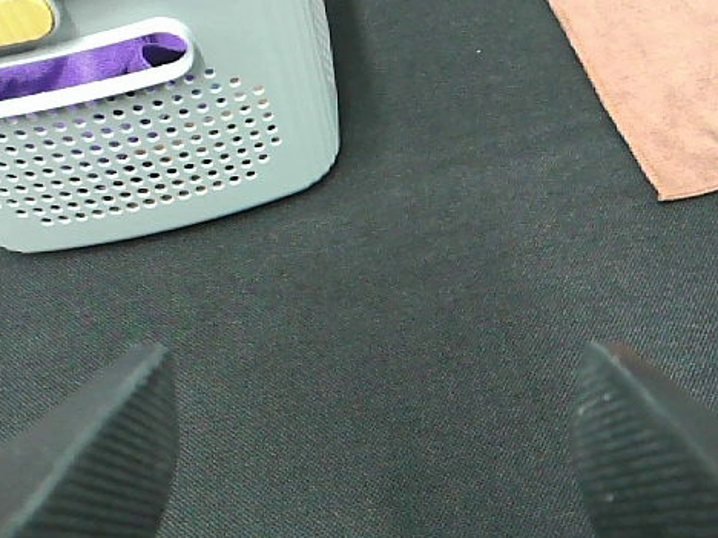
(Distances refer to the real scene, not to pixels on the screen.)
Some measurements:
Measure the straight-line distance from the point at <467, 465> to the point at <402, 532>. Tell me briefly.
Looks like 0.042 m.
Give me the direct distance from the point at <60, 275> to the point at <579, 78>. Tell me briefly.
About 0.353 m apart.
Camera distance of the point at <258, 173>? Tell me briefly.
It's 0.444 m away.
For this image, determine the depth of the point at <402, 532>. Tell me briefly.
It's 0.351 m away.
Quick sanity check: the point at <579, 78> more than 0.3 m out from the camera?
yes
